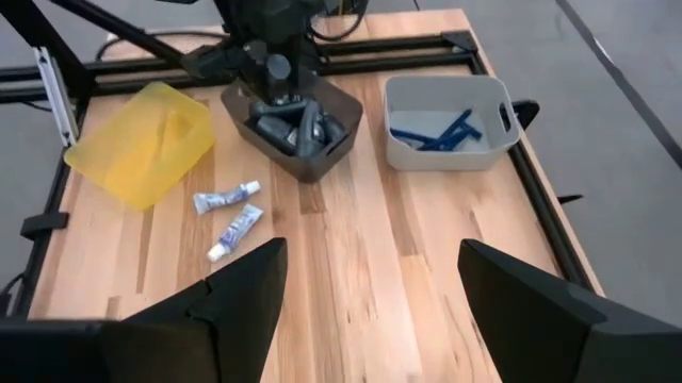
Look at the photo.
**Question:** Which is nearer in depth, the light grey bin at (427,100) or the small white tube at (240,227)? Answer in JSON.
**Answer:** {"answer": "small white tube"}

